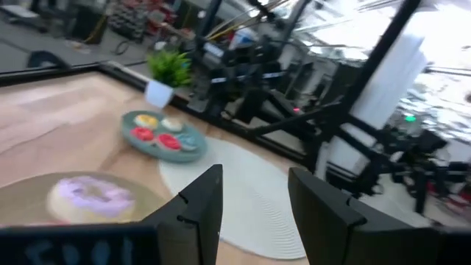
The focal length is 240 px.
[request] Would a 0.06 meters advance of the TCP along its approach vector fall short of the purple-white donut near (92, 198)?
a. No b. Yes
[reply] b
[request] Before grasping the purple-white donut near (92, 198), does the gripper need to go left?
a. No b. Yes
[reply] b
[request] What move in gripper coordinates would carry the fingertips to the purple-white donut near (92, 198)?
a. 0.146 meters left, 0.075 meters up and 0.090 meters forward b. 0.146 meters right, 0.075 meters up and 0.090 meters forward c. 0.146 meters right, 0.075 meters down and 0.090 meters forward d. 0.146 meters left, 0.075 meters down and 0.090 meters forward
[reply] d
